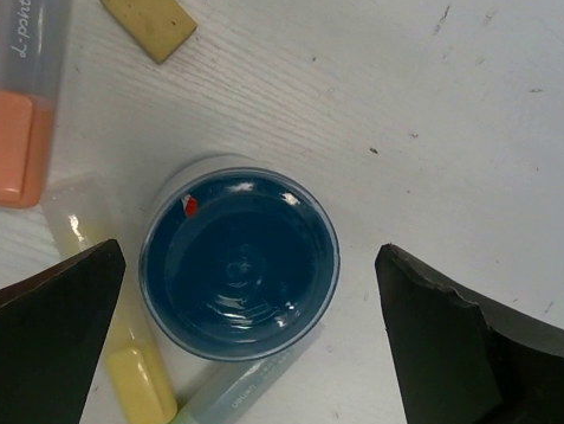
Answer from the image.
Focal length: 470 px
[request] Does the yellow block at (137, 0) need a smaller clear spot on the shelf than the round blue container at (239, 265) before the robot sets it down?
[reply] yes
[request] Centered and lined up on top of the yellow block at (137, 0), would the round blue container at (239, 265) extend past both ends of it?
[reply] yes
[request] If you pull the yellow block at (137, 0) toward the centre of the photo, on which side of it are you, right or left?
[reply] right
